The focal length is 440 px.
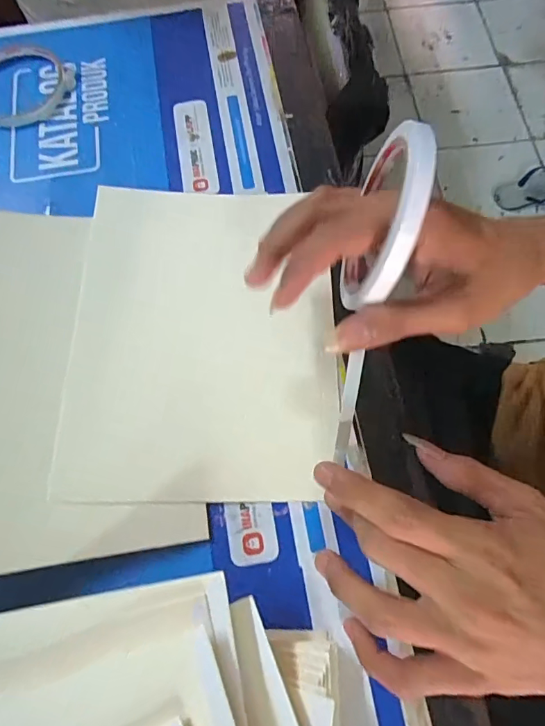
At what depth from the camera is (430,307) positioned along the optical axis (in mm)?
213

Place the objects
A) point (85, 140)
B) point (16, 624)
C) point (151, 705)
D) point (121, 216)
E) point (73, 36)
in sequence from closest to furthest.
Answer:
point (151, 705)
point (16, 624)
point (121, 216)
point (85, 140)
point (73, 36)

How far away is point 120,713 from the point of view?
0.610 ft

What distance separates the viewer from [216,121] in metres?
0.34

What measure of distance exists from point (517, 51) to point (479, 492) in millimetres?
1707

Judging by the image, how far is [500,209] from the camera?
120.5 cm

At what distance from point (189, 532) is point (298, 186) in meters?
0.24

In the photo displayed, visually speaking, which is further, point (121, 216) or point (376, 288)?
point (121, 216)

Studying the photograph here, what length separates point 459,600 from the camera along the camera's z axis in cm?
19.5

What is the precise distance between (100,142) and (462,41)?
1.55 metres

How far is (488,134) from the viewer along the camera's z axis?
1.29 meters

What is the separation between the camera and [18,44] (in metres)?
0.36

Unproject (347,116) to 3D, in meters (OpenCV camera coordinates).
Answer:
(0.111, -0.368, 0.641)

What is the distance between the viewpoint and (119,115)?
34.0 cm

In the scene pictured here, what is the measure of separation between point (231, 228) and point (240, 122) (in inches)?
3.94

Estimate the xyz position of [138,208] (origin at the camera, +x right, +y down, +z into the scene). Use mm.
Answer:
(-94, -109, 300)

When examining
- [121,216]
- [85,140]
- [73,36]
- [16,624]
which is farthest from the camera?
[73,36]

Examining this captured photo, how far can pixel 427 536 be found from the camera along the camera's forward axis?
19.9 cm

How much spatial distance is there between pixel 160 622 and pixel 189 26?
44.8 centimetres

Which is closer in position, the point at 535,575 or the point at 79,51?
the point at 535,575

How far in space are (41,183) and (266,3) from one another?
0.26 meters

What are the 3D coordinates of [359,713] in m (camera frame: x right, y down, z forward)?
(0.042, 0.171, 0.225)

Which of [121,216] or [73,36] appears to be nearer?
[121,216]
